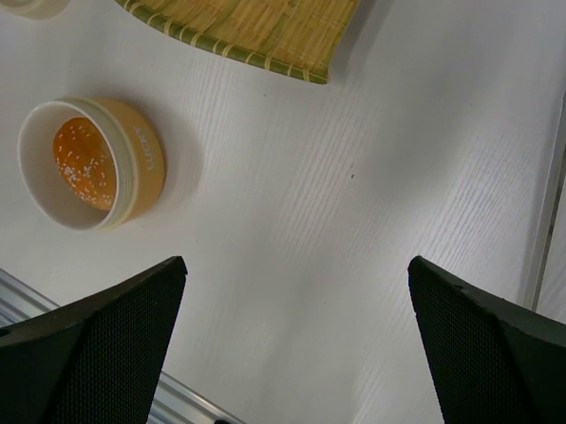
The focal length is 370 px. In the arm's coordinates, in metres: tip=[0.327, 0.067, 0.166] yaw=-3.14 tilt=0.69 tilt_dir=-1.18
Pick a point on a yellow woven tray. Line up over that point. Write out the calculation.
Yellow woven tray: at (283, 28)
Where the gripper would land: (355, 195)
Gap right in the picture ~ -0.051 m
Gap up in the picture ~ 0.117 m
Picture right, in the arm's axes = (cos(yaw), sin(yaw)) = (cos(-3.14), sin(-3.14)) = (-1.000, -0.002)
Picture up, in the arm's axes = (-sin(yaw), cos(yaw)) = (0.002, -1.000)
Move = gap right * picture right + gap up * picture up = -0.051 * (-1.000, -0.002) + 0.117 * (0.002, -1.000) = (0.051, -0.117) m
Target = tip + move = (0.327, 0.067) + (0.051, -0.117) = (0.378, -0.050) m
Distance to move = sqrt(0.051**2 + (-0.117)**2) = 0.128 m
Lined up to begin with (within 0.02 m)? 0.128 >= 0.02, so no
